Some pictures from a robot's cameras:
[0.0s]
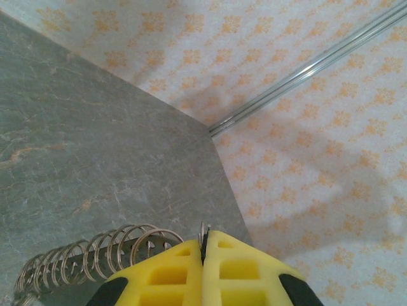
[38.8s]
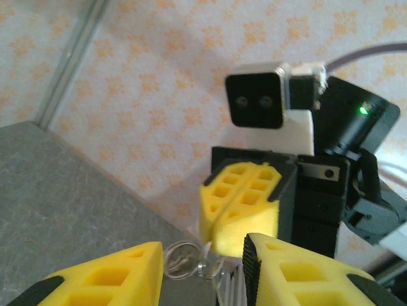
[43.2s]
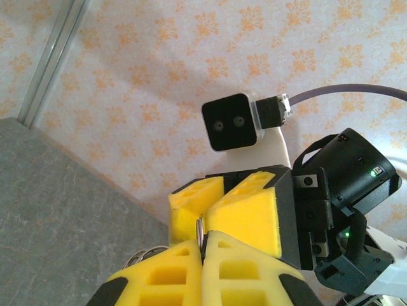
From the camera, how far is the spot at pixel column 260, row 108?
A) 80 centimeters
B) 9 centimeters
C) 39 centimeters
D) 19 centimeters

D)

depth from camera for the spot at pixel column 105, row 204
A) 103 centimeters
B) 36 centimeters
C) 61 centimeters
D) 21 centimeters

C)

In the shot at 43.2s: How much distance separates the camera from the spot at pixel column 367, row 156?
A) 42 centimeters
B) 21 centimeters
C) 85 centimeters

B)

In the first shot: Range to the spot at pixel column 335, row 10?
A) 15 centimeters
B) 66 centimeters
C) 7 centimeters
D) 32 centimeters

B)

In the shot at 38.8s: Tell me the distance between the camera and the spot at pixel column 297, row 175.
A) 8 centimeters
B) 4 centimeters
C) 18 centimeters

C)

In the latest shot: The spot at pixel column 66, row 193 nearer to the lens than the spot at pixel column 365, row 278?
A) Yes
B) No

B)

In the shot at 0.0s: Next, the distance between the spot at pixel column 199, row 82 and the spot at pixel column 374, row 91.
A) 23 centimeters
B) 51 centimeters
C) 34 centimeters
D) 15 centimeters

B)

